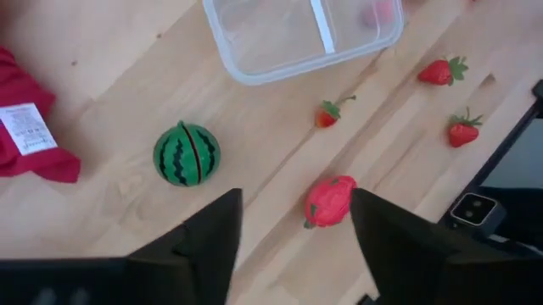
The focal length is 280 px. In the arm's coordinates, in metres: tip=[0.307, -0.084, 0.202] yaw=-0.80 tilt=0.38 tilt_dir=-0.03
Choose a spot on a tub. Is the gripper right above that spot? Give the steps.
Tub: at (297, 34)
Going straight down, the gripper lands at: (232, 157)
Error right in the picture ≈ 0.077 m
Error up in the picture ≈ 0.141 m
Picture right, in the arm's axes = (cos(yaw), sin(yaw)) = (cos(-0.80), sin(-0.80)) = (0.697, -0.717)
Picture up, in the arm's axes = (-sin(yaw), cos(yaw)) = (0.717, 0.697)
Move = error right × picture right + error up × picture up = 0.077 × (0.697, -0.717) + 0.141 × (0.717, 0.697) = (0.155, 0.043) m
Goal = tip + move = (0.307, -0.084) + (0.155, 0.043) = (0.462, -0.041) m
Distance to move = √(0.155² + 0.043²) = 0.161 m
Lined up (within 0.02 m)? 0.161 ≥ 0.02, so no
